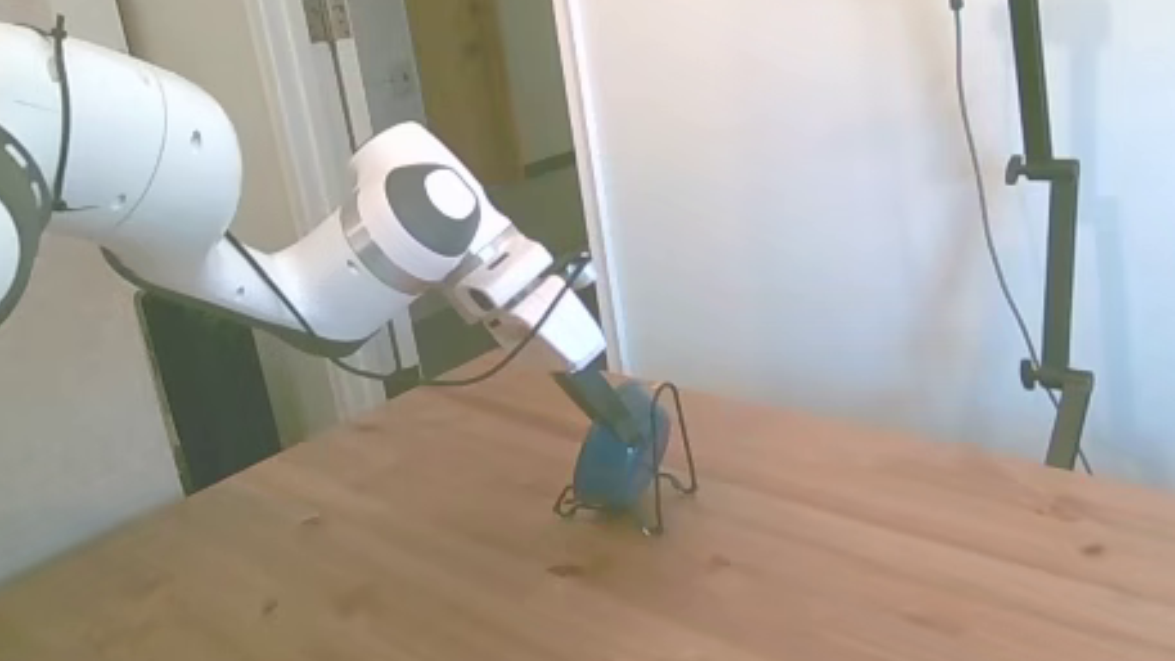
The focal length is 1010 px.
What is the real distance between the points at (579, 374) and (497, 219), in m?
0.15
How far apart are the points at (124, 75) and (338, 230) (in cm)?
24.4
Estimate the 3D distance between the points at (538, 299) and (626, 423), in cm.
15.6
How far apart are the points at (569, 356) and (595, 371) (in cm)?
7.5
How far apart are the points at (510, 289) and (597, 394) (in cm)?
13.6
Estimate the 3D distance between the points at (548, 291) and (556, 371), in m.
0.13
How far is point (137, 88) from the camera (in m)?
0.56
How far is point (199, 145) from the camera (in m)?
0.58
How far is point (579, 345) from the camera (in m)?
0.82
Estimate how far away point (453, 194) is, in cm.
80.7
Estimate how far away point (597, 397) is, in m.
0.89
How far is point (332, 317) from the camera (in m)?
0.79
